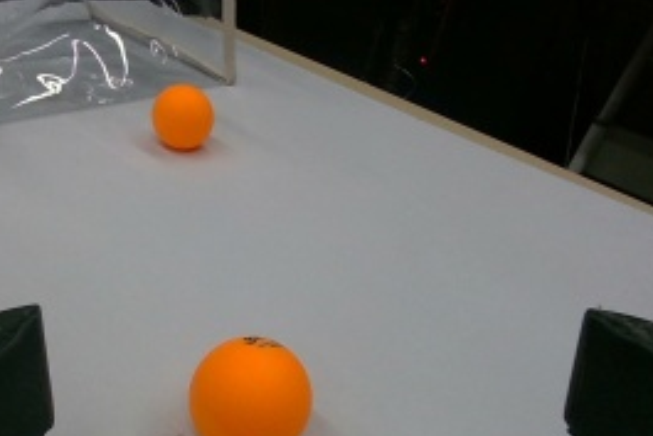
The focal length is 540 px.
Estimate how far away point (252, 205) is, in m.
0.313
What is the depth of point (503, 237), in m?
0.331
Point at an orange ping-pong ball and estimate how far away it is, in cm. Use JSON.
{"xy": [250, 385], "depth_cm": 15.8}
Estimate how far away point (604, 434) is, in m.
0.083
